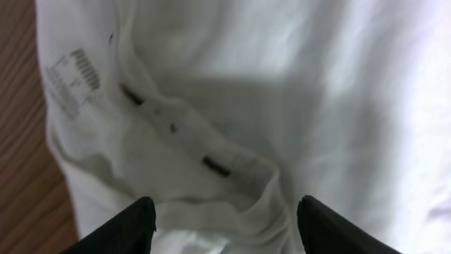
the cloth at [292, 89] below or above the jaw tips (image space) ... above
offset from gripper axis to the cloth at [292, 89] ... right 3.1 cm / up 4.2 cm
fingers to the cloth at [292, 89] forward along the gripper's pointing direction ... 3.2 cm
